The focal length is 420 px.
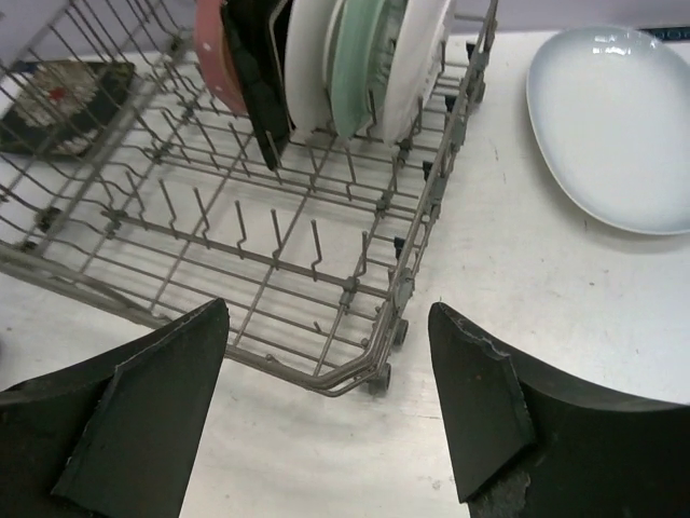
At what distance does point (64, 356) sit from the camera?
47.4 cm

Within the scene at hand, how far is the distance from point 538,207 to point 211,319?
17.16 inches

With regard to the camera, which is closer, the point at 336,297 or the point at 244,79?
the point at 244,79

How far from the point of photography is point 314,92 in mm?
420

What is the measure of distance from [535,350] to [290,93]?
340 millimetres

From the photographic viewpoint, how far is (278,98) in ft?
1.372

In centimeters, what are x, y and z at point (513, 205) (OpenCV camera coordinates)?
(19.1, -6.8, 47.8)

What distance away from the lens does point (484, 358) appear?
95 millimetres

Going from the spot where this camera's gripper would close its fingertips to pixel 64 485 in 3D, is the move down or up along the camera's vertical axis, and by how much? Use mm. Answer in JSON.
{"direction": "down", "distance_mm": 18}

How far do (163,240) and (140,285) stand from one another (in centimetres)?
6.2

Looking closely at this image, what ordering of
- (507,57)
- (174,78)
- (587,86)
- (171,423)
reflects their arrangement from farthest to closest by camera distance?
(174,78) > (507,57) > (587,86) > (171,423)

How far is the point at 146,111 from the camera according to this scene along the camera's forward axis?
2.088 ft

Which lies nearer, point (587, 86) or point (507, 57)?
point (587, 86)

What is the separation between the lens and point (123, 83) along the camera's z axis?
642mm

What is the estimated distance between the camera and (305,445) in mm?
396

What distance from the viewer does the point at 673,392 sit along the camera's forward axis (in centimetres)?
37.1

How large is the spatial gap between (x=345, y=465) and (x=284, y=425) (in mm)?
70

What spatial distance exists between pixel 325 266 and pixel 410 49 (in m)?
0.232

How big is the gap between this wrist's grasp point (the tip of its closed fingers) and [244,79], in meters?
0.309

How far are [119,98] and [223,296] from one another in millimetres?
390

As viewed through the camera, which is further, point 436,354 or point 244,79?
point 244,79

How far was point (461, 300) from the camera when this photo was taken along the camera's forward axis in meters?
0.437

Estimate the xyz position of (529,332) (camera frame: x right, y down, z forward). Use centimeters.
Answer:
(18.1, 6.6, 41.2)

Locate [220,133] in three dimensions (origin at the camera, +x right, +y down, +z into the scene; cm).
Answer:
(-17.1, -18.1, 57.7)

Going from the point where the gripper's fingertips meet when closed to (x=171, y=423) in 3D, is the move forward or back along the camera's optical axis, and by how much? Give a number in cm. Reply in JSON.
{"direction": "back", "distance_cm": 4.9}

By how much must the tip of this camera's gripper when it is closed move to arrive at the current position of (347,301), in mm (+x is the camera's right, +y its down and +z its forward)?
(9, 21, 291)

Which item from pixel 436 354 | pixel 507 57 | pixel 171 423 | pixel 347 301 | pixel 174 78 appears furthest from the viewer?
pixel 174 78
